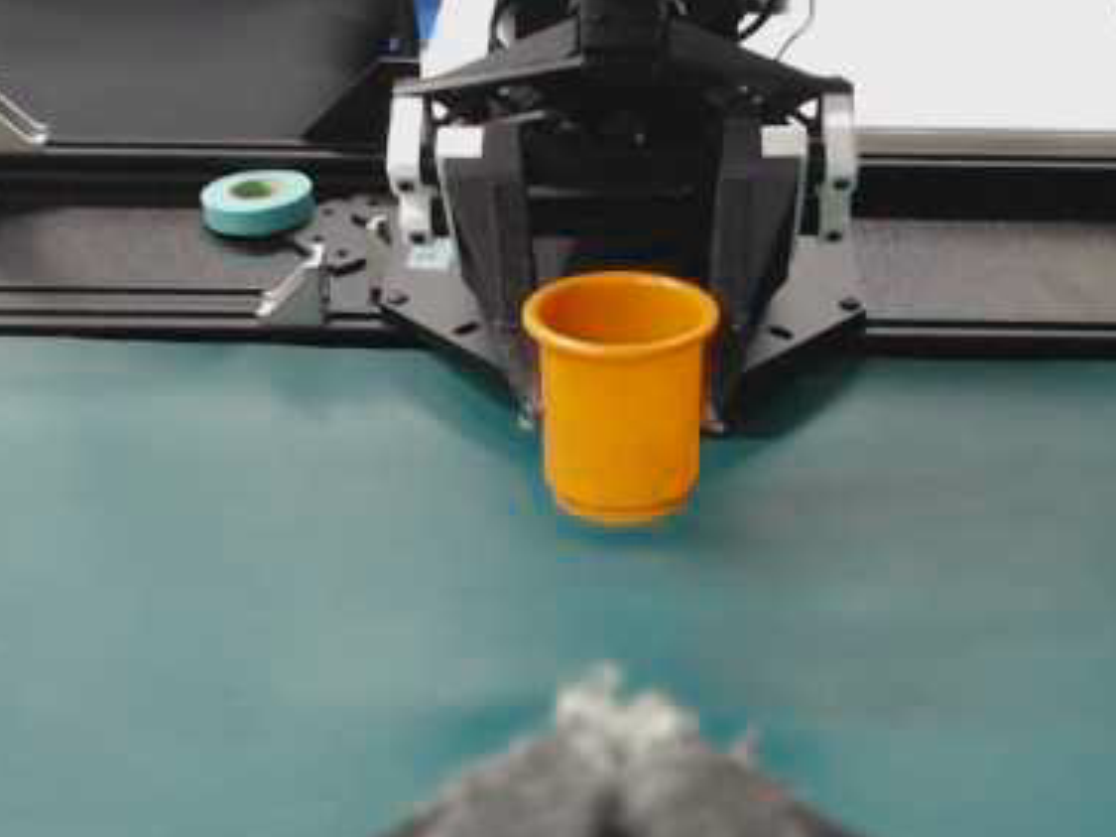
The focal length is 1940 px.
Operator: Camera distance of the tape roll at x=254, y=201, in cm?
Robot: It's roughly 86.0 centimetres from the lens.
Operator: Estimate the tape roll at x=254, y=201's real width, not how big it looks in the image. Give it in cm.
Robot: Looks like 5.0 centimetres.
